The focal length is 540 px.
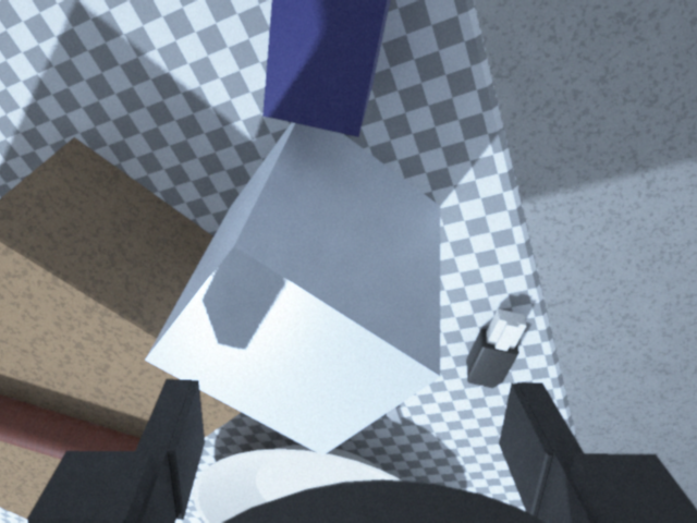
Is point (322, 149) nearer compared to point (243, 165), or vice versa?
point (322, 149)

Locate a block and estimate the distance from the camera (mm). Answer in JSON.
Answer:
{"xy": [314, 294], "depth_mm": 132}

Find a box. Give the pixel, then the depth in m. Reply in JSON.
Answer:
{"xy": [49, 323], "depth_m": 0.187}

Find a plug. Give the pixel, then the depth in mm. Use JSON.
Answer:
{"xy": [494, 350], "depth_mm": 235}

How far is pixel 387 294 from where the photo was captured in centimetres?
15.1

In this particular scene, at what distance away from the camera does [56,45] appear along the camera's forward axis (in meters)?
0.188

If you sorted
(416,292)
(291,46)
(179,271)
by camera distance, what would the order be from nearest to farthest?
(291,46), (416,292), (179,271)

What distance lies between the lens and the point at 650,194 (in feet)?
3.475

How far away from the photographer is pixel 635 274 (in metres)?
1.178

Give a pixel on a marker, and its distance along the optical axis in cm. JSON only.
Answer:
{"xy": [23, 423], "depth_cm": 21.0}

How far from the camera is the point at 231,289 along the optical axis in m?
0.133

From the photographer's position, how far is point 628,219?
1099 millimetres

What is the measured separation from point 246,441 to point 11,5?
0.253 metres

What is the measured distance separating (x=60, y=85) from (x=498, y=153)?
0.162 m

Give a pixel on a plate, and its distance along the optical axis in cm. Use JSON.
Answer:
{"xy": [273, 477], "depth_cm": 34.3}

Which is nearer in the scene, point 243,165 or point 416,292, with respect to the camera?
point 416,292

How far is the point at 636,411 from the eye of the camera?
1.447m

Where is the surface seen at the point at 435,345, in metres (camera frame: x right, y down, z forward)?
(0.024, 0.023, 0.150)

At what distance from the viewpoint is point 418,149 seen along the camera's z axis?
19.4 cm

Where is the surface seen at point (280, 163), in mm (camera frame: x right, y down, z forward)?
(-20, -29, 157)

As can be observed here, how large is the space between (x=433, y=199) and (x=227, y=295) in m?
0.101

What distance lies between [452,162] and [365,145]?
0.106ft
